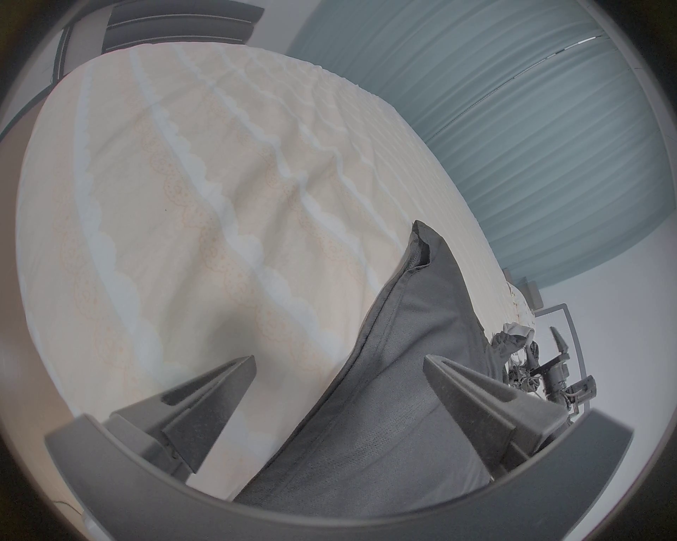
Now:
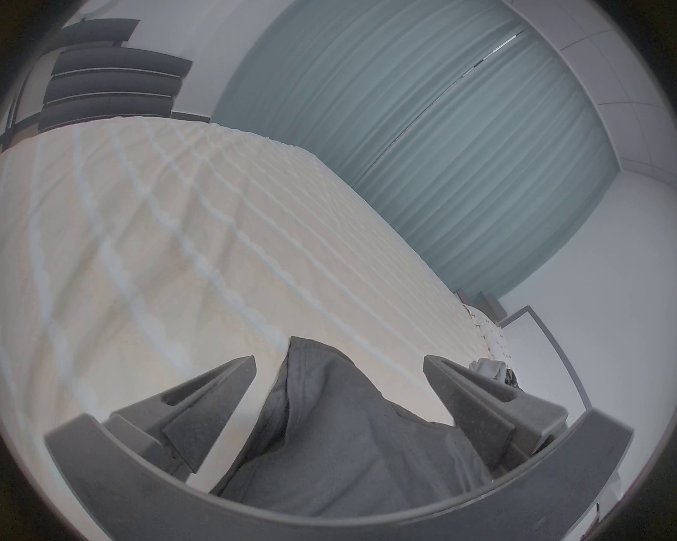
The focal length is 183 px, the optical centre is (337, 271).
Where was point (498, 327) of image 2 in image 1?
[532, 314]
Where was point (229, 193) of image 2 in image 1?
[358, 123]
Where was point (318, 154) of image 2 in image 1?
[393, 106]
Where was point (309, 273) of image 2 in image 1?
[415, 193]
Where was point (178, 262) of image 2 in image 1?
[352, 155]
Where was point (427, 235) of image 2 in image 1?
[488, 206]
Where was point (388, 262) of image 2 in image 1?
[457, 213]
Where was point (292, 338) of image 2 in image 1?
[416, 222]
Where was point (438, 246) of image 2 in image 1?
[496, 220]
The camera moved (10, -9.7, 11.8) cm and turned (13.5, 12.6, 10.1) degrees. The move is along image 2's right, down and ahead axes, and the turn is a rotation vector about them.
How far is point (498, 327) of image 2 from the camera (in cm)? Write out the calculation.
Match in image 1: (532, 314)
Lens distortion: too large to triangulate
Depth by eye ≈ 118.5 cm
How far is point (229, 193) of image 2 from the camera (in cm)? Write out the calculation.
Match in image 1: (358, 123)
Lens distortion: too large to triangulate
Depth by eye ≈ 26.9 cm
